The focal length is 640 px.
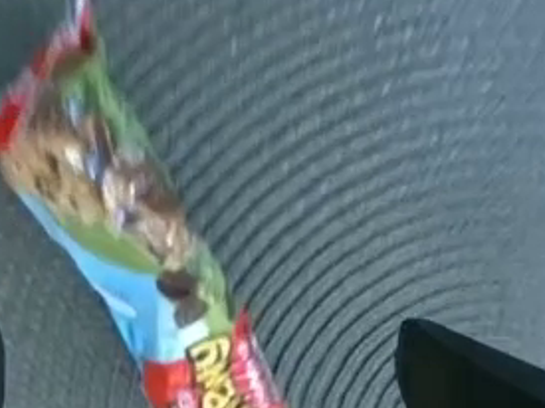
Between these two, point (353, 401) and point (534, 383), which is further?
point (353, 401)

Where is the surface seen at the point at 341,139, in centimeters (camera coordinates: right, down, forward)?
(1.6, -1.6, 16.8)

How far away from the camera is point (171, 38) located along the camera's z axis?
15.2 centimetres

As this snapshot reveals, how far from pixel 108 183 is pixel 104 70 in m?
0.025

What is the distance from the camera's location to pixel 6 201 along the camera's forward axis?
150 mm

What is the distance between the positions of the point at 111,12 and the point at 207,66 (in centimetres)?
2.5

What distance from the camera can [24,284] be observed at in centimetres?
15.5

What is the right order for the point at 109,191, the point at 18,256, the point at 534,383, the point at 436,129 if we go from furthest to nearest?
1. the point at 436,129
2. the point at 18,256
3. the point at 109,191
4. the point at 534,383

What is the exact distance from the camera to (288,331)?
175 mm

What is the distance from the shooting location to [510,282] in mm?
190

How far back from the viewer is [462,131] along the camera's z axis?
177mm

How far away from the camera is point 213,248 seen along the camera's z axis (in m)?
0.165

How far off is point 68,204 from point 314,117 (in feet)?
0.220

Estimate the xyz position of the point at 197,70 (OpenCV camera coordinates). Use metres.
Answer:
(-0.018, -0.032, 0.156)

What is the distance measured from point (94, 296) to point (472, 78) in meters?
0.110

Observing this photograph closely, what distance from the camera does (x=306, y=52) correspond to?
6.37 inches

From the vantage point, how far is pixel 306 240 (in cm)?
17.2

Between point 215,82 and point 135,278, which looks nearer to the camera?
point 135,278

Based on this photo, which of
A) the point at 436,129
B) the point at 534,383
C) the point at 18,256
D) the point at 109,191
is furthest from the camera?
the point at 436,129

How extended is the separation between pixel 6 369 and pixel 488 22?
0.149m

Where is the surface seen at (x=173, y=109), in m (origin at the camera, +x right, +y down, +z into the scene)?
(-0.024, -0.023, 0.156)

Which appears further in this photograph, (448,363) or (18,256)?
(18,256)

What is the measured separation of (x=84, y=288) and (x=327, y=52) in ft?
0.274
